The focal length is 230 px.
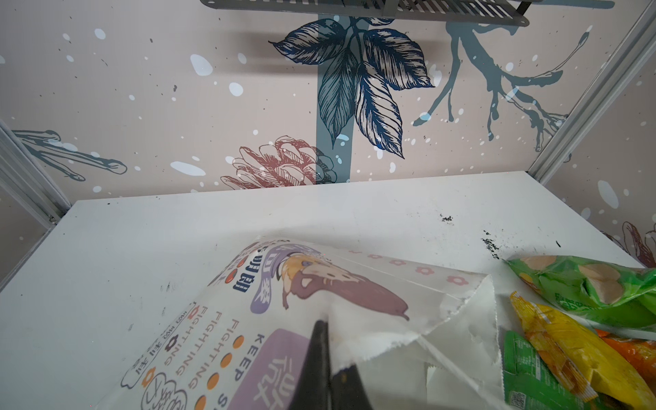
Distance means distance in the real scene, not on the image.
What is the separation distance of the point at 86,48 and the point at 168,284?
0.360 meters

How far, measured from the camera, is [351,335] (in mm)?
85

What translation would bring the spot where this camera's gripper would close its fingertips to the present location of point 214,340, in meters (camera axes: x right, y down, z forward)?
(-0.076, 0.038, 0.061)

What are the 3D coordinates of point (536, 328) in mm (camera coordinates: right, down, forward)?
(285, 163, 311)

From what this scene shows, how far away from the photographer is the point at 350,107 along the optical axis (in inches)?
19.09

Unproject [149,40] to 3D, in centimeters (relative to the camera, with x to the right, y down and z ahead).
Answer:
(-27.5, -23.3, 35.7)

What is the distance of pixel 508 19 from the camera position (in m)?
0.293

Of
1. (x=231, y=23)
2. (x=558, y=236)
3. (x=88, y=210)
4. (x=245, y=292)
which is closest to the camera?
(x=245, y=292)

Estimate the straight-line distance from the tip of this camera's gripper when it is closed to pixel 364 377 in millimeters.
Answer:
201

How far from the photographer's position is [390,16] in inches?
10.23

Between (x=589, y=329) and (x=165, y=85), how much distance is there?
29.64 inches

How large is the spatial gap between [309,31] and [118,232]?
0.486 meters

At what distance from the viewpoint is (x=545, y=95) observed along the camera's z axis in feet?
1.778

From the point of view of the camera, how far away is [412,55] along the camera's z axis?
0.444m

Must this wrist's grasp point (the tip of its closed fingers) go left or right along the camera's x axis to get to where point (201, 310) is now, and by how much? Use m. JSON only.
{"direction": "left", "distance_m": 0.104}

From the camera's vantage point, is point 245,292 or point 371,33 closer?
point 245,292

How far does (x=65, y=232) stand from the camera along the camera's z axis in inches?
16.60

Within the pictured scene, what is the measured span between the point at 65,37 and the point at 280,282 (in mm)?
479

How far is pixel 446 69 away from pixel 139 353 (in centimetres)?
67.7

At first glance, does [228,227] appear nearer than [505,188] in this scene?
Yes

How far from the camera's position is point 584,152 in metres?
0.581

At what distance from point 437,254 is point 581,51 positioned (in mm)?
513

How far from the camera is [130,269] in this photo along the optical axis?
38.0 centimetres

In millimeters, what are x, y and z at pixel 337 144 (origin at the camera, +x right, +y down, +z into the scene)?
(25, -122, 532)

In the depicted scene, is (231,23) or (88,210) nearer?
(231,23)

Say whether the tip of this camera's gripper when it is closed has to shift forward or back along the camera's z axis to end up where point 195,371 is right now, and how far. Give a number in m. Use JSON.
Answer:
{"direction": "forward", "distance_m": 0.049}

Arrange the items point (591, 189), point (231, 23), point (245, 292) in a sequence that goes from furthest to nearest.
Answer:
point (591, 189)
point (231, 23)
point (245, 292)
